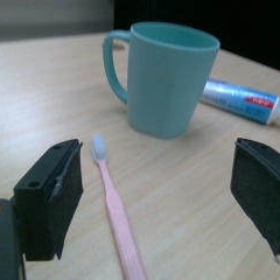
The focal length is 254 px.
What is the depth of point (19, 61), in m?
0.397
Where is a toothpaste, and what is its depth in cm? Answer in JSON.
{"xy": [246, 102], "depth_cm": 32.7}
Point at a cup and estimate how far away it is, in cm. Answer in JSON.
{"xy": [168, 79], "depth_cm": 23.0}
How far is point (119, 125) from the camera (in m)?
0.287
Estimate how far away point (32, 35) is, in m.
1.459
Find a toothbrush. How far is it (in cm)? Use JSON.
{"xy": [116, 212], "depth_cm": 18.8}
